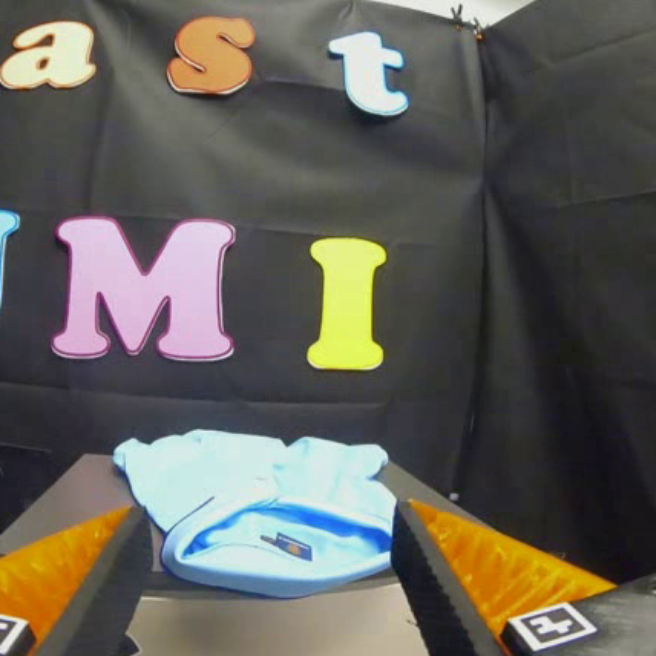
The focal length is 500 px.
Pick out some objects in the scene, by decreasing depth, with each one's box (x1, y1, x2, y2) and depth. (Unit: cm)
- yellow letter I: [308, 238, 386, 371], 102.1 cm
- pink letter M: [52, 216, 235, 362], 96.7 cm
- light blue cloth: [113, 431, 395, 598], 33.4 cm

